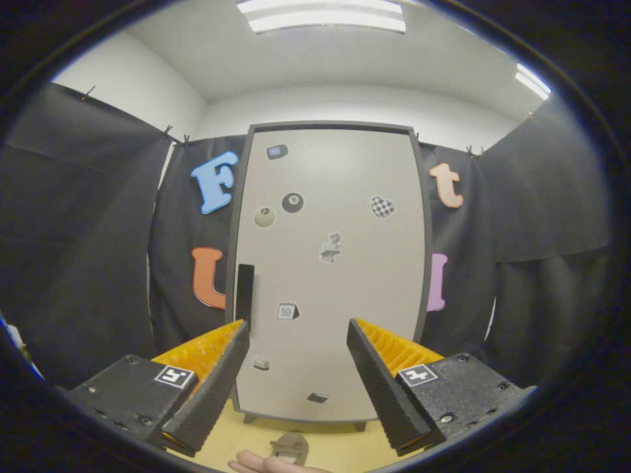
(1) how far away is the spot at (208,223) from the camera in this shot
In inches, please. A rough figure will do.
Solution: 43 inches
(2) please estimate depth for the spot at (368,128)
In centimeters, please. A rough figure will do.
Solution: 42 centimeters
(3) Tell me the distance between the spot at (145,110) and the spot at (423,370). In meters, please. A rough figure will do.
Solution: 2.50 meters
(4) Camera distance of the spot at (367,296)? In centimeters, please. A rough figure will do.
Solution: 37 centimeters
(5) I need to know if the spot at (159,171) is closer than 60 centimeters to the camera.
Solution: No
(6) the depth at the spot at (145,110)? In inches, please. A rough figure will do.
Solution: 48 inches
